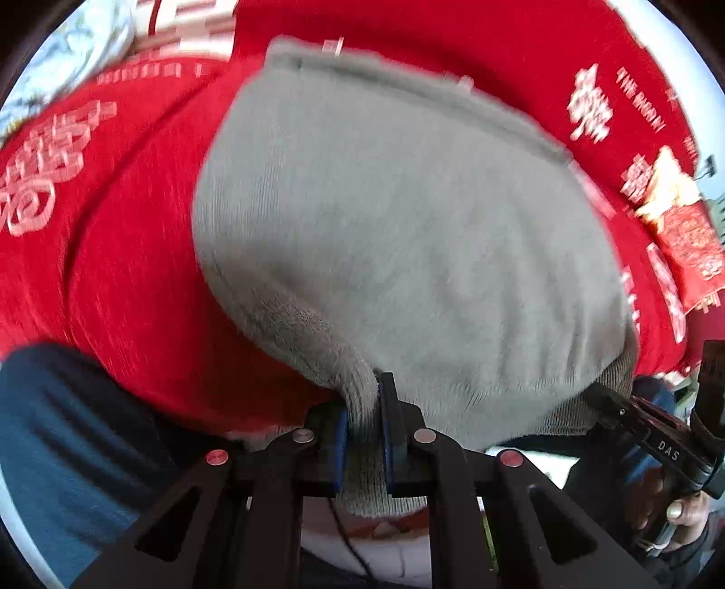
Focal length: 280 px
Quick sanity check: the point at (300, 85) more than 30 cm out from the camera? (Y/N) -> N
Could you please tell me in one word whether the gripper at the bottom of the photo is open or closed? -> Closed
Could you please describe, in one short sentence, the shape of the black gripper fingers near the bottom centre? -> The fingers are narrow, straight and upright with squared-off ends.
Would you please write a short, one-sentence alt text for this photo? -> A black gripper pinches a grey knit garment lying on red patterned fabric.
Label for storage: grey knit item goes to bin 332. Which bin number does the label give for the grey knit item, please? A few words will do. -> Bin 332
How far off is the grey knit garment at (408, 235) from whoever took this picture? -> approximately 14.9 cm
